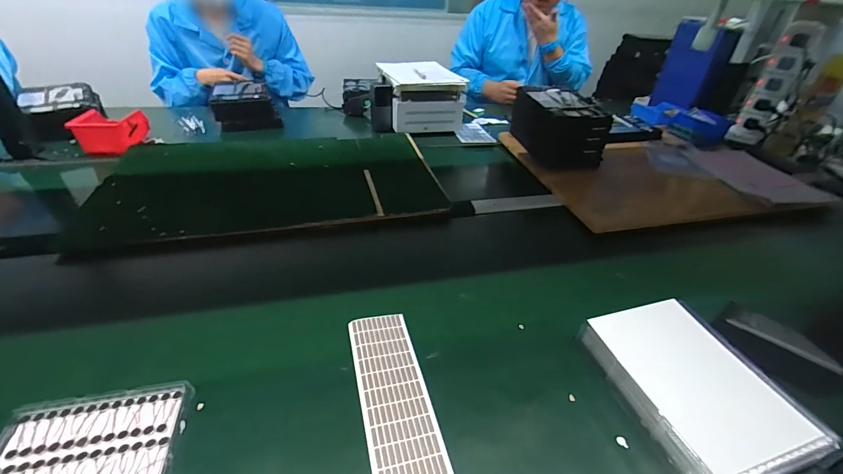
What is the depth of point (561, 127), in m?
0.938
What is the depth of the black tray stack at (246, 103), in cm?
108.9
